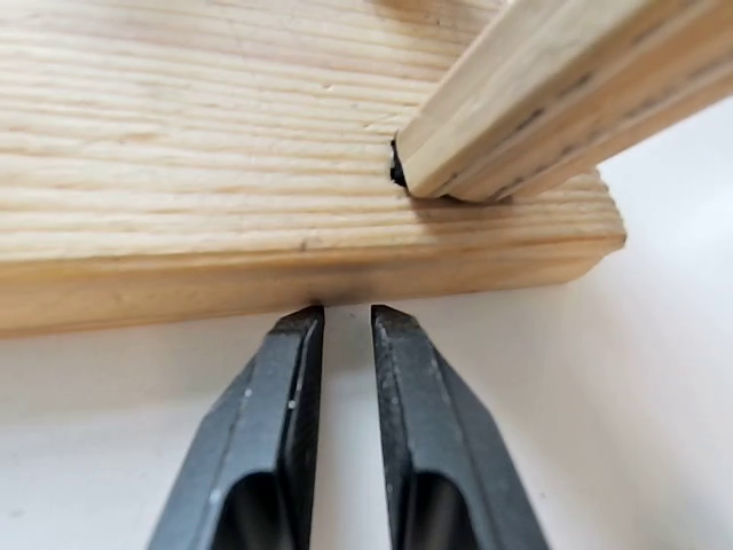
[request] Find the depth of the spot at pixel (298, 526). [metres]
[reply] ~0.062 m
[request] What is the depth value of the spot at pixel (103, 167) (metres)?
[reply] ~0.067 m
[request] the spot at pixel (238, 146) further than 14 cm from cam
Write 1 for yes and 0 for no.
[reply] 0
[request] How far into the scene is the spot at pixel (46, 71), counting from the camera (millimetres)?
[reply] ~71 mm
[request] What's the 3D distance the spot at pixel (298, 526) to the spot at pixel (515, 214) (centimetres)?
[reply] ~8.7 cm
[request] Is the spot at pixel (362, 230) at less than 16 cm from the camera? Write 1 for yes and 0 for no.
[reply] 1
